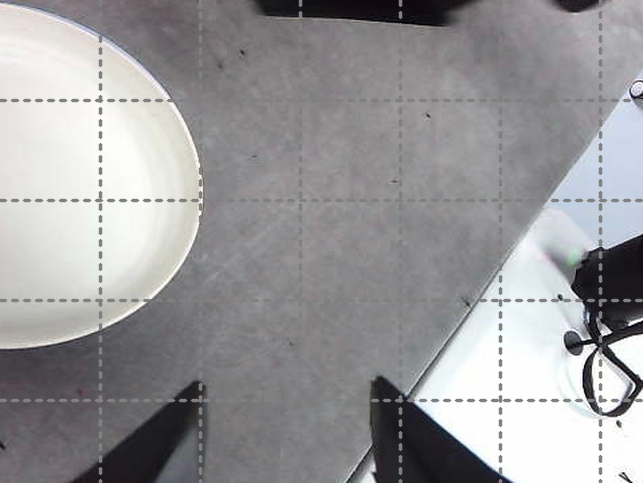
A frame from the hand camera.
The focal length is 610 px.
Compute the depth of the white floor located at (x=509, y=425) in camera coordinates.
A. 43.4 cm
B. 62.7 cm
A
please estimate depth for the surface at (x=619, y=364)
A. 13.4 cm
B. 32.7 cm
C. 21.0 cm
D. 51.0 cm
D
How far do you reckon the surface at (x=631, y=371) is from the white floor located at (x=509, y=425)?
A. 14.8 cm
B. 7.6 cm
A
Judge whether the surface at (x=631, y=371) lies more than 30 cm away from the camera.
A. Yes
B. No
A
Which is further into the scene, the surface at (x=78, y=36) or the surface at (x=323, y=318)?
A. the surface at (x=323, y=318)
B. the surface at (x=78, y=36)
A
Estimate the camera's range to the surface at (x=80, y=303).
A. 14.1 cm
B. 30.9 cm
B
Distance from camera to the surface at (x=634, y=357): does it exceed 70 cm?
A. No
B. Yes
A
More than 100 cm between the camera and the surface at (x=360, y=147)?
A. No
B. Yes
A
